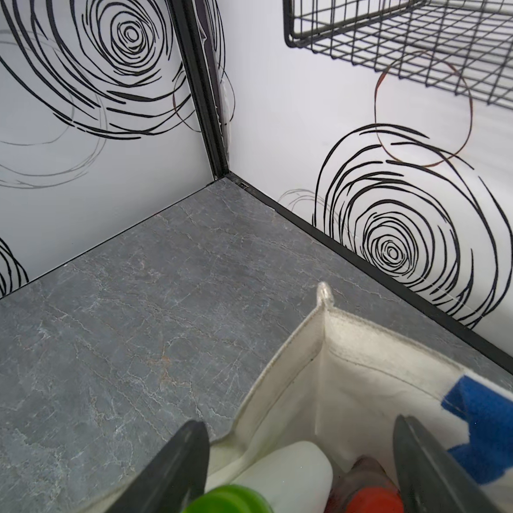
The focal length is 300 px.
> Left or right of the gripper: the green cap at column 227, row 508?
left
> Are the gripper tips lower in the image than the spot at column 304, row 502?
no
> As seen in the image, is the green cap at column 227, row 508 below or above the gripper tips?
below
